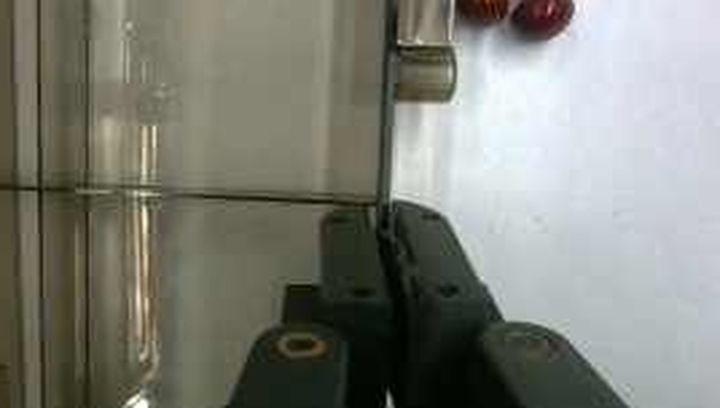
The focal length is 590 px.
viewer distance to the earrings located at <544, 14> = 11.6 centimeters
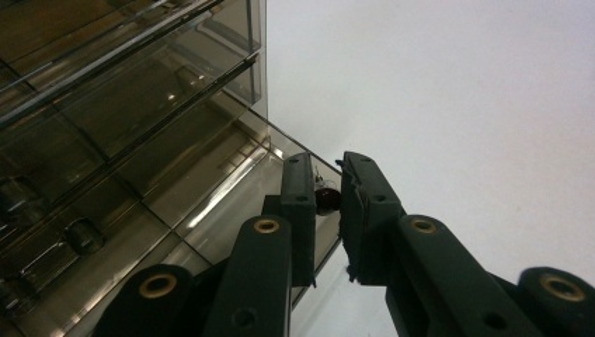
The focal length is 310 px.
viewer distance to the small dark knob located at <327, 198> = 9.6 centimeters
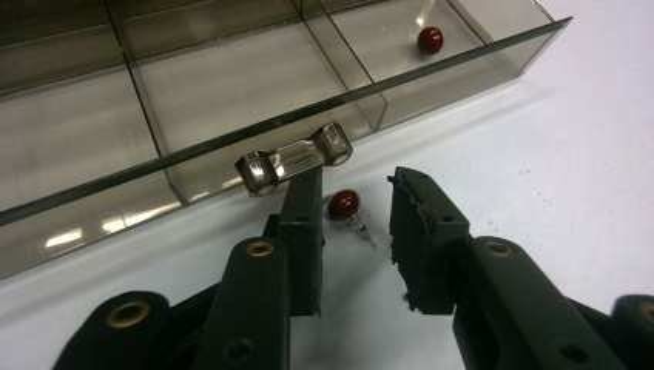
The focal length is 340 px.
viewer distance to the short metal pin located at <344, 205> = 11.1 centimeters
